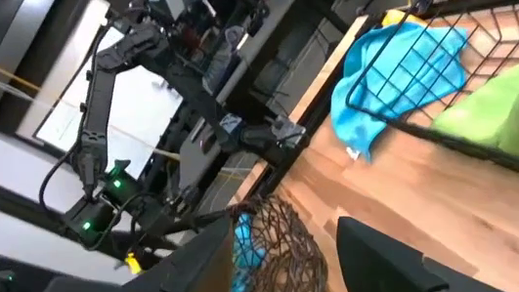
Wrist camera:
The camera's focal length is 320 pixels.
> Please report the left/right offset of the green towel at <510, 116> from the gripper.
About 20 cm right, I think.
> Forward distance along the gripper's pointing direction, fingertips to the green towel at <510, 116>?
Roughly 17 cm ahead of the tips.
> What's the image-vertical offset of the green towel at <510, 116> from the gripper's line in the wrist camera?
Approximately 1 cm up.
